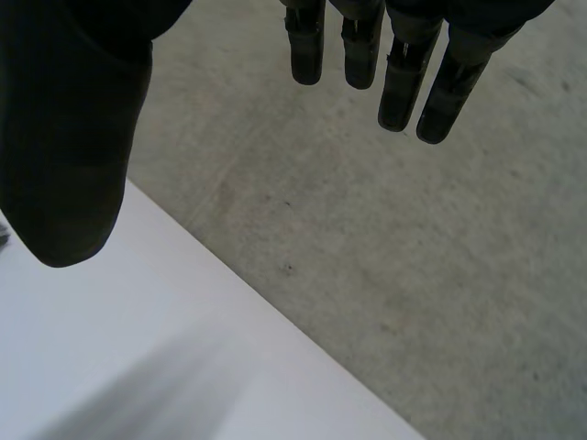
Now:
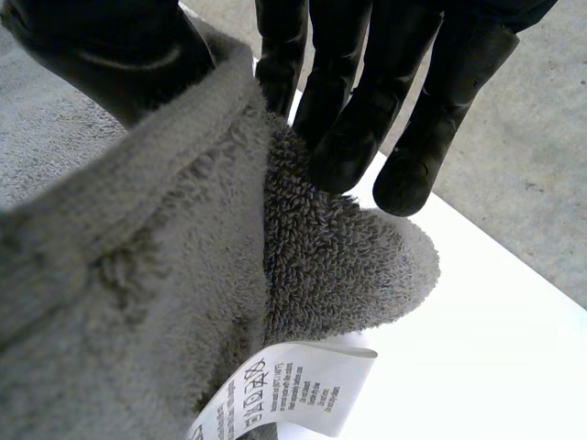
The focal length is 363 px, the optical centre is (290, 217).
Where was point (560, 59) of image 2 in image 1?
[401, 220]
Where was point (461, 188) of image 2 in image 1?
[326, 327]
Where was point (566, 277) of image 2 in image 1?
[419, 415]
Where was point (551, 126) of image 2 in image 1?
[398, 276]
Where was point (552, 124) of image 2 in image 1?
[399, 274]
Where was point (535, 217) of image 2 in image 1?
[390, 358]
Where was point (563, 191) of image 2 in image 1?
[411, 334]
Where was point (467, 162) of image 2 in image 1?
[331, 303]
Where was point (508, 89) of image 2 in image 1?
[363, 240]
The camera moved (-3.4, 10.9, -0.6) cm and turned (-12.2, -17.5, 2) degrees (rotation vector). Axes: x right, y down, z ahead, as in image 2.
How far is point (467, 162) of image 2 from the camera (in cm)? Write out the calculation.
In image 1: (331, 303)
Lens distortion: small
Without the rotation = (331, 303) rotated by (12.2, 17.5, -2) degrees = (451, 224)
Shift in y = 224 - 162 = 62 px
Pixels from centre = 224 - 217 = 7 px
Depth = (focal length · move down - pixels from centre · move ahead) / shift = (363 · 10.9 - 7 · (-0.6)) / 62 = (3956.7 - (-4.2)) / 62 = 3960.9 / 62 = 63.9 cm
